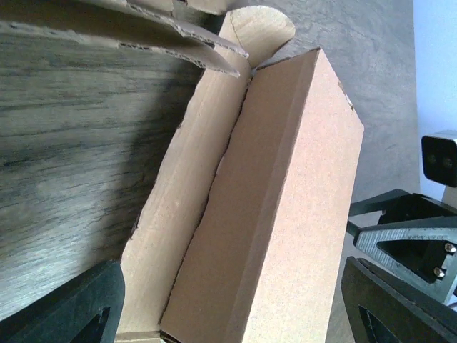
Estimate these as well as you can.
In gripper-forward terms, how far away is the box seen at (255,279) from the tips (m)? 0.023
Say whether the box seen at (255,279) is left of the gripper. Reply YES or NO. NO.
